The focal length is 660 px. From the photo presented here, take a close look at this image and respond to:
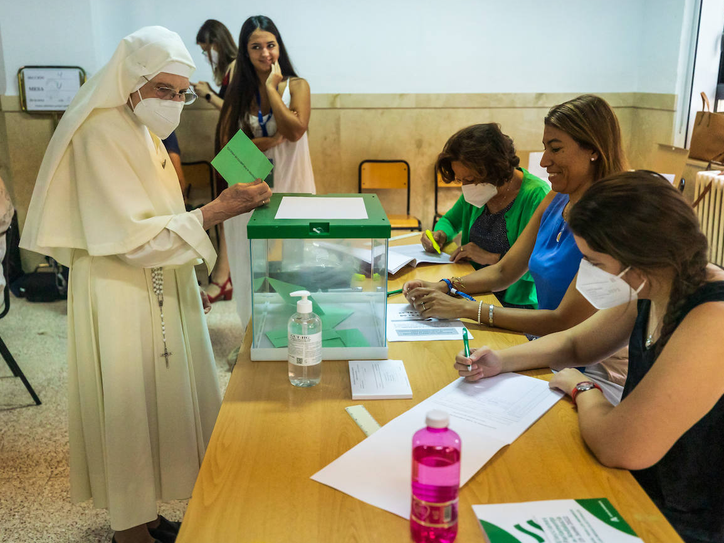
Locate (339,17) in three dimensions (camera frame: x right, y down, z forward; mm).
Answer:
(-169, -1908, 4934)

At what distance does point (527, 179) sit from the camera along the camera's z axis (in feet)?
9.12

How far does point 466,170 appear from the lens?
273 cm

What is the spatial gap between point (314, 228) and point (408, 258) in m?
1.09

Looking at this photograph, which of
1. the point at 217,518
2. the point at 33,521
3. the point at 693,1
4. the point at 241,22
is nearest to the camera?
the point at 217,518

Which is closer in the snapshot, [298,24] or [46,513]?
[46,513]

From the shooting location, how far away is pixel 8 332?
166 inches

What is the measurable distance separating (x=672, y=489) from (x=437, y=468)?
0.59m

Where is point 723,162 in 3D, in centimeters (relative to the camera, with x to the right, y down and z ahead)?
(188, -57, 344)

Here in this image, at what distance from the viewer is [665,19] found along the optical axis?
4.46 metres

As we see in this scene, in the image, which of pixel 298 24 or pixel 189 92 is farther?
pixel 298 24

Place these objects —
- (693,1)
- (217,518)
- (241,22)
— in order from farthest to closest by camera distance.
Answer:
(241,22) → (693,1) → (217,518)

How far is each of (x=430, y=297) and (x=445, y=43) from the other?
3.52m

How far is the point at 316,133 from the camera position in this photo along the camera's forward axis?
5145 mm

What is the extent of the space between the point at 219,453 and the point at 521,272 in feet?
4.91

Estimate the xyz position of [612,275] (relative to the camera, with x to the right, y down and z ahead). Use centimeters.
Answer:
(50, 1, 133)

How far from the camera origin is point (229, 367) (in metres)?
3.64

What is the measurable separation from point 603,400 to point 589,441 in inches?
4.3

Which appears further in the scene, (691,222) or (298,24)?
(298,24)

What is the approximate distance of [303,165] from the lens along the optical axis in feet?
12.1

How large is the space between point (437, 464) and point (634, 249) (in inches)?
21.9

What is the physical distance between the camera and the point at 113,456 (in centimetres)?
189

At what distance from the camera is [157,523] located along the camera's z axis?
2109mm
